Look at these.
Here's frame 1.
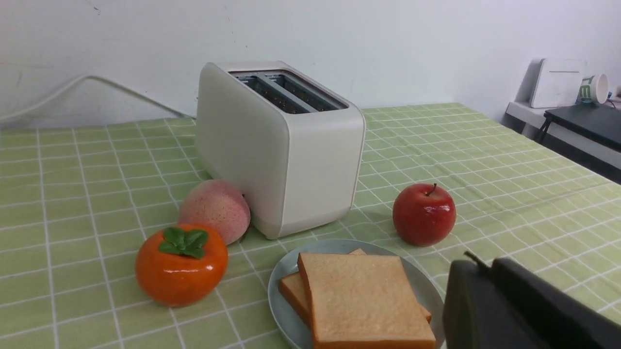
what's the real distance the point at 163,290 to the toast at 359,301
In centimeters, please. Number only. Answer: 18.1
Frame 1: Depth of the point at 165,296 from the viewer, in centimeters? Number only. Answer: 39.1
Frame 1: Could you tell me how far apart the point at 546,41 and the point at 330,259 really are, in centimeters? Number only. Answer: 109.8
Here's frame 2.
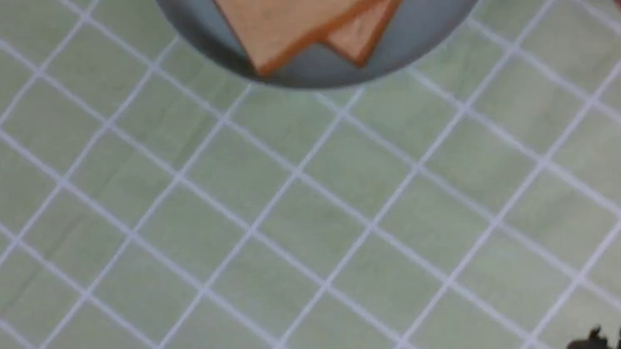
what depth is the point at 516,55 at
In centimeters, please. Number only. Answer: 38.9
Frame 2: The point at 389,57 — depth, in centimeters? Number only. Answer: 39.0
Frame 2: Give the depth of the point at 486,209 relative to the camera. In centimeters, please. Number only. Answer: 37.8
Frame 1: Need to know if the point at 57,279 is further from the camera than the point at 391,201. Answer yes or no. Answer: no
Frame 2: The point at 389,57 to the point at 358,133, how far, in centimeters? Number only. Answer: 4.1
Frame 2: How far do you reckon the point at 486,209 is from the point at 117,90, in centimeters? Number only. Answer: 20.5
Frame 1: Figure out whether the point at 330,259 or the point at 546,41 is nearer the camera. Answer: point at 330,259
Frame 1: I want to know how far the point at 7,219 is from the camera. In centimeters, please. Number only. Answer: 48.7
